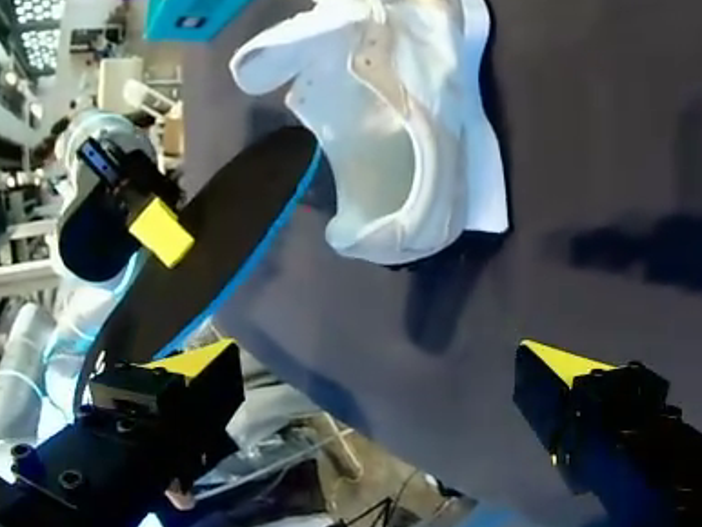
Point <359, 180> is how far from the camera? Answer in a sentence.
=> Along the camera's viewing axis, point <359, 180> is 0.260 m out.
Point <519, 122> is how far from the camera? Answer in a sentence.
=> Along the camera's viewing axis, point <519, 122> is 0.235 m out.
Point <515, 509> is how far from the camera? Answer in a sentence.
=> Along the camera's viewing axis, point <515, 509> is 0.307 m out.
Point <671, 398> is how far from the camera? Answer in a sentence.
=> Along the camera's viewing axis, point <671, 398> is 0.182 m out.
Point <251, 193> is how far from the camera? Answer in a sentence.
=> Along the camera's viewing axis, point <251, 193> is 0.195 m out.
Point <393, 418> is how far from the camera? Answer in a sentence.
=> Along the camera's viewing axis, point <393, 418> is 0.424 m out.
